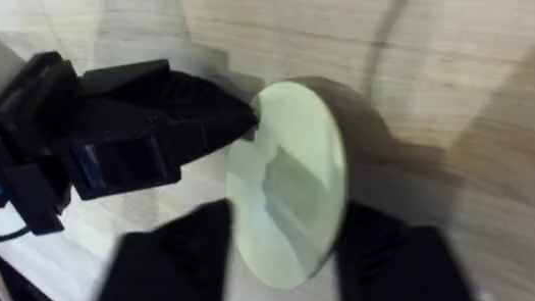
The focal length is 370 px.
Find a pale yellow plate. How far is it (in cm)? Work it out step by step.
Position in the image: (285, 180)
Opposite edges: (286, 82), (286, 287)
Size in pixels = 287 - 82 = 205 px
True size ~ 11.0 cm
Depth = focal length * true size / size in pixels = 370 * 11.0 / 205 = 19.9 cm
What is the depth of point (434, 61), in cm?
16.5
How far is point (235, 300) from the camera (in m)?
0.338
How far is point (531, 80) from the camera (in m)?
0.147
